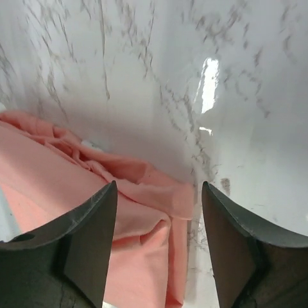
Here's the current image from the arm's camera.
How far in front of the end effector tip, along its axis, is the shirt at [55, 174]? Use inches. 1.6
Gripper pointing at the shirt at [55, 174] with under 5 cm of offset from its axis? No.
